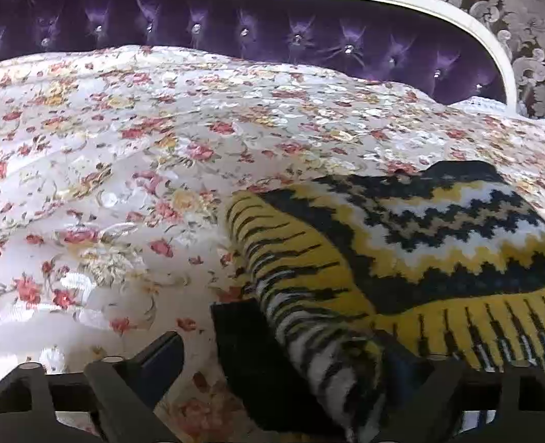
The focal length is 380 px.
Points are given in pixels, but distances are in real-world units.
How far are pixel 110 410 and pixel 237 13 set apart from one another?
0.696 metres

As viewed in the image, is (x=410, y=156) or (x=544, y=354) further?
(x=410, y=156)

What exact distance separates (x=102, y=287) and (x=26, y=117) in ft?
0.961

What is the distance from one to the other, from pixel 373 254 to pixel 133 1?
26.16 inches

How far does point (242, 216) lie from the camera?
0.645ft

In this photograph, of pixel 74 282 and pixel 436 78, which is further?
pixel 436 78

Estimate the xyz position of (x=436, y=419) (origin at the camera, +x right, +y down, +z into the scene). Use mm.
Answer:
(34, 40, 65)

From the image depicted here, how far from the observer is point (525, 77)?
66.2 centimetres

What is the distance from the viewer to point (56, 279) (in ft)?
0.515

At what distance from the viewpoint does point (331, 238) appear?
17.9cm

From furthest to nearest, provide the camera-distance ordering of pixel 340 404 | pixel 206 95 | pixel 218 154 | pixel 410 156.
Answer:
pixel 206 95
pixel 410 156
pixel 218 154
pixel 340 404

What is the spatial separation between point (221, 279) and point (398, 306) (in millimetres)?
91

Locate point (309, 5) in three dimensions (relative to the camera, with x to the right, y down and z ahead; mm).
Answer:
(66, -393, 609)

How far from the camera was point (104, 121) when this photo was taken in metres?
0.345

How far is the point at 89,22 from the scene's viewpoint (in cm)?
58.0

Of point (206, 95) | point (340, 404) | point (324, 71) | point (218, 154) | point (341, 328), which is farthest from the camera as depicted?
point (324, 71)

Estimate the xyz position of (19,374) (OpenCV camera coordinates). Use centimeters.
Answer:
(-6.7, 3.8, 7.8)

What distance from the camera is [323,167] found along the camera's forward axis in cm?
32.4

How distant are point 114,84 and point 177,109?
0.109m

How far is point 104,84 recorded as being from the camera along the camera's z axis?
1.339ft

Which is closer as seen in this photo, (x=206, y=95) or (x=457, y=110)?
(x=206, y=95)

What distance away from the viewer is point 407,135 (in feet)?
1.431
